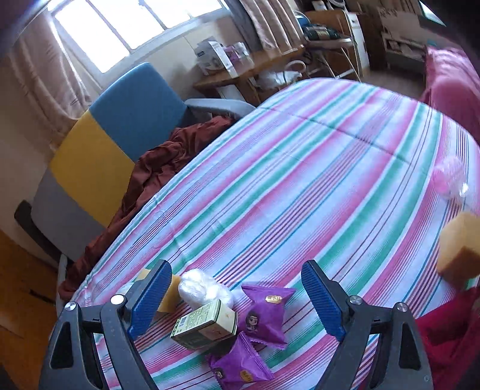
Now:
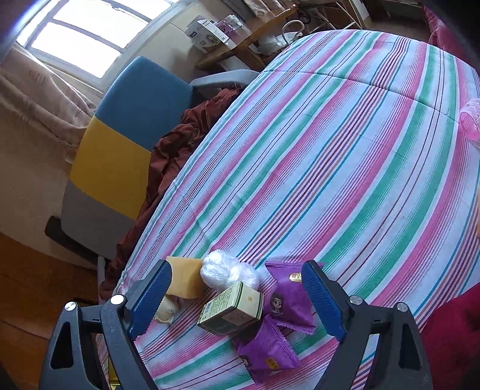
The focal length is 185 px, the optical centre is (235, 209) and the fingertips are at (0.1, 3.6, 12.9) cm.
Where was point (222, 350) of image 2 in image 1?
[191, 364]
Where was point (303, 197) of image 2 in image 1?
[281, 232]
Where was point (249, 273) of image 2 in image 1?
[224, 293]
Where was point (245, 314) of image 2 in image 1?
[223, 329]
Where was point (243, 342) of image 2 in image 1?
[215, 356]
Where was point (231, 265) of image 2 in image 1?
[209, 285]
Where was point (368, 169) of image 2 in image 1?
[341, 213]
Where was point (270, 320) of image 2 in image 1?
[244, 336]
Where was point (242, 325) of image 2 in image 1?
[215, 340]
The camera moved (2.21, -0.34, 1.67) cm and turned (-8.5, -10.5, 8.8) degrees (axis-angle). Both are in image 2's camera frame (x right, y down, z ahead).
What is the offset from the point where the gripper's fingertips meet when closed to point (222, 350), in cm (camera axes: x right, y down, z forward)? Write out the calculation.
Same point in image 1: (191, 364)
Lens distortion: too large to triangulate
Depth by eye: about 17.6 cm
Right of the camera: about -1.6 cm
Down from the camera: about 17.1 cm
From the fingertips = (right, down, depth) - fingertips = (-1.6, 17.1, 17.6) - (0.1, 3.6, 12.9) = (-1.7, 13.5, 4.7) cm
Would closing now pinch that exact spot? no
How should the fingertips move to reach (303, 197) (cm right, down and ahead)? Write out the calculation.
Same point in image 1: (281, 232)
Lens distortion: too large to triangulate
Depth by eye: about 18.7 cm
Right of the camera: about 7.2 cm
Down from the camera: about -1.2 cm
From the fingertips = (right, down, depth) - fingertips = (7.2, -1.2, 18.7) - (0.1, 3.6, 12.9) = (7.1, -4.8, 5.8) cm
Would closing now pinch that exact spot? no
